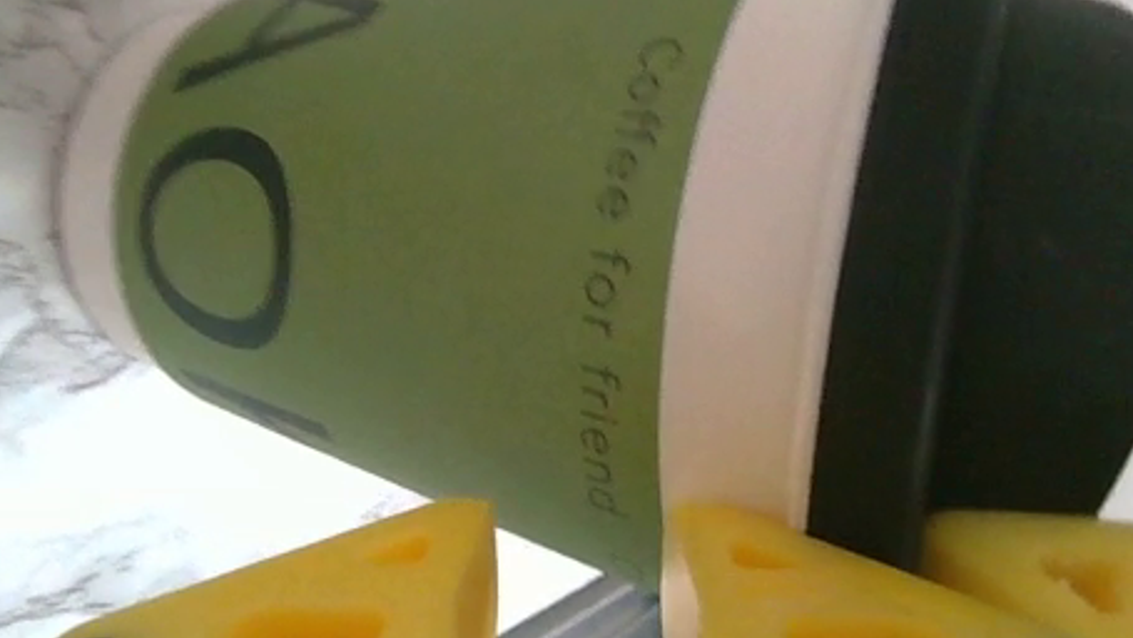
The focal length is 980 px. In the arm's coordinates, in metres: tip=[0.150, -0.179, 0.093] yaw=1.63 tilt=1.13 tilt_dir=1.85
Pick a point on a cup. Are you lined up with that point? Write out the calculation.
Cup: pixel (456, 252)
Spot straight below the gripper: (584, 549)
Gap right in the picture: about 0.006 m (measured in the arm's xy plane; from this camera angle, the point appears left of the landing spot)
Gap up in the picture: about 0.026 m
Picture right, in the arm's axes = (cos(yaw), sin(yaw)) = (cos(1.63), sin(1.63)) = (-0.059, 0.998)
Picture up, in the arm's axes = (-sin(yaw), cos(yaw)) = (-0.998, -0.059)
Move = gap right * picture right + gap up * picture up = 0.006 * (-0.059, 0.998) + 0.026 * (-0.998, -0.059) = (-0.026, 0.004) m
Target = tip + move = (0.150, -0.179) + (-0.026, 0.004) = (0.124, -0.175) m
Length of the move = sqrt((-0.026)^2 + 0.004^2) = 0.026 m
Lined up (within 0.02 m)? 0.026 >= 0.02, so no
